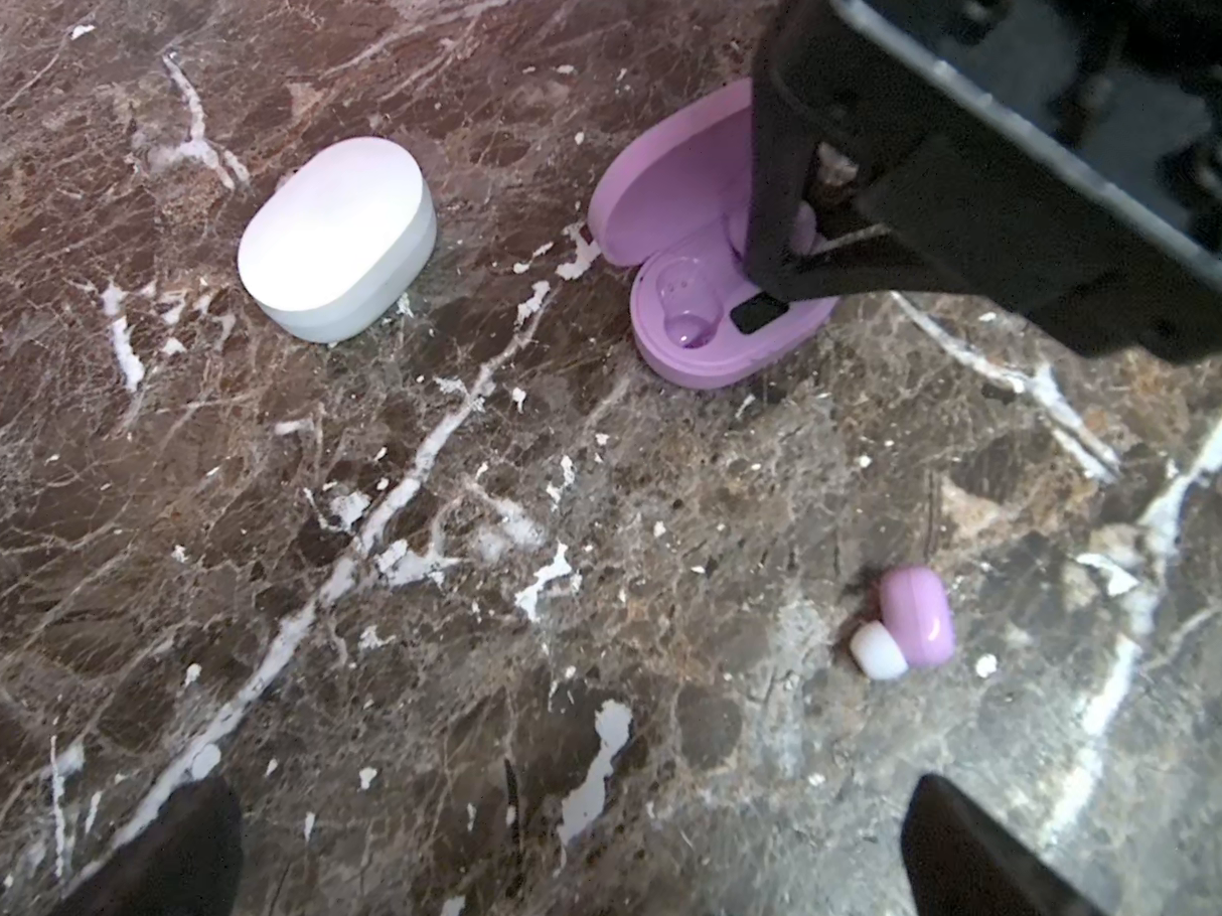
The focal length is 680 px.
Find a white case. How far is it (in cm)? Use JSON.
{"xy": [337, 237], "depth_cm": 19.0}
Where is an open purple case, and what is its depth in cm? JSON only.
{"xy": [671, 304], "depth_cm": 18.5}
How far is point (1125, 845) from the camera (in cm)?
14.8
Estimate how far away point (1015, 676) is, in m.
0.161
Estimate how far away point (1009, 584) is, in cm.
16.8
